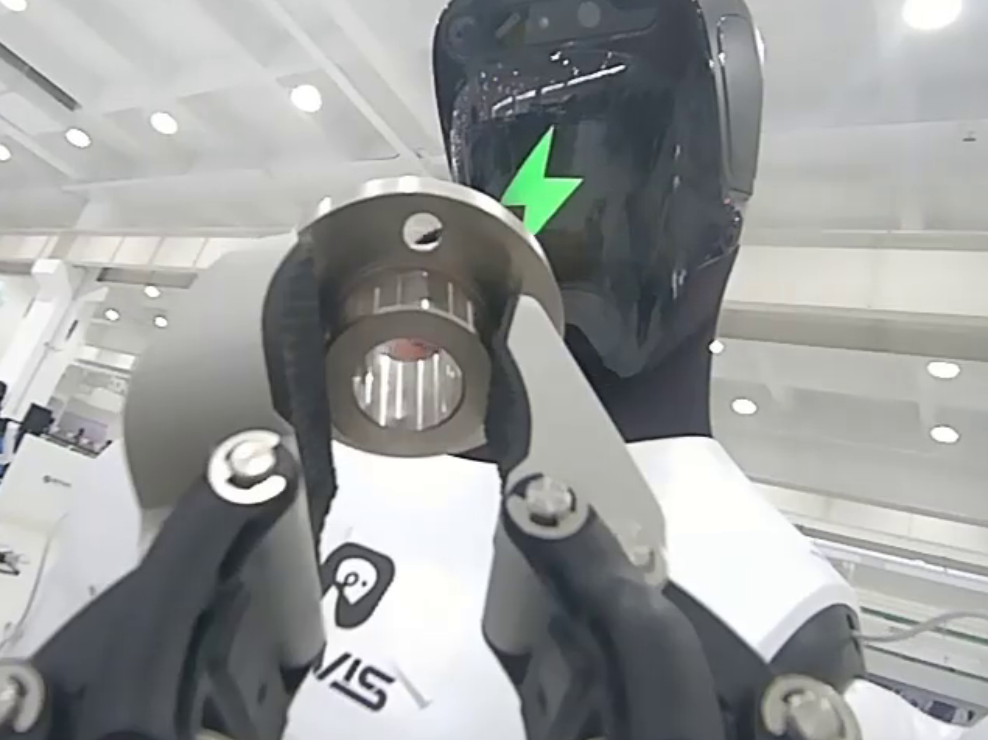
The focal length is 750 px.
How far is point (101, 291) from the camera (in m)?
7.52
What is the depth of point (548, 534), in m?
0.09
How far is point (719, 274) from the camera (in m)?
0.39
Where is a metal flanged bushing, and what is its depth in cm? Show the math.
Location: (427, 266)
Opposite edges: (417, 178), (460, 449)
Span in the image = √((460 − 417)² + (449 − 178)²) = 274 px
Real span ≈ 5.0 cm
Depth = focal length × real span ÷ span in the image = 750 × 5.0 ÷ 274 = 13.7 cm
